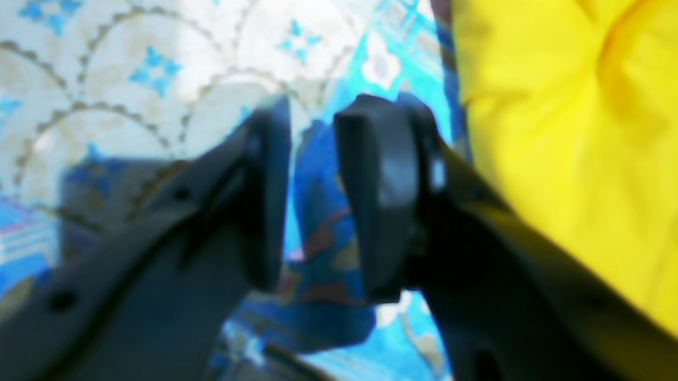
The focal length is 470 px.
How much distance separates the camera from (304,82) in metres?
0.134

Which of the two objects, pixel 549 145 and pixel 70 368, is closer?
pixel 70 368

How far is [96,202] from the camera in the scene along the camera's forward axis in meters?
0.121

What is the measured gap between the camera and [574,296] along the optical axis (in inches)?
2.49

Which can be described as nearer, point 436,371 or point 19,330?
point 19,330

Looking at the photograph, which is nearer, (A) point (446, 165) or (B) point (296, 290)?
(A) point (446, 165)

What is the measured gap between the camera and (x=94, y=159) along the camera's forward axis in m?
0.120

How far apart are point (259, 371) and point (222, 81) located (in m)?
0.083

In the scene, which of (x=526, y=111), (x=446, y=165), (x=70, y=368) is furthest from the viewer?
(x=526, y=111)

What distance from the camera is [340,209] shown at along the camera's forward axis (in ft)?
0.461

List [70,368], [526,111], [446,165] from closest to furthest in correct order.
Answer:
[70,368], [446,165], [526,111]

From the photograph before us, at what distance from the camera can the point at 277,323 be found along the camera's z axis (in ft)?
0.455

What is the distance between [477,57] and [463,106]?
18mm

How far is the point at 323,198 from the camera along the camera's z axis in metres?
0.139

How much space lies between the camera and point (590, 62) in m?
0.131

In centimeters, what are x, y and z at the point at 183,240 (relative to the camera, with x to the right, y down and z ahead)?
(-2.5, 0.8, 7.6)

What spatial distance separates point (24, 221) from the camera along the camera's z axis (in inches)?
4.60

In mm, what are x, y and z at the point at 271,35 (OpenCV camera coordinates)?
(-19, -44, 129)

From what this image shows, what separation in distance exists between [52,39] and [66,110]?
18 mm

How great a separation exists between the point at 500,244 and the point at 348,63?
82mm

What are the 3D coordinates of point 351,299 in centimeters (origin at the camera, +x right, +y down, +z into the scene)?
(0.4, 3.3, 14.4)

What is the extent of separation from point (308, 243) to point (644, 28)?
0.113 m

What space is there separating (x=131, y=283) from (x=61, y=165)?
6.9cm
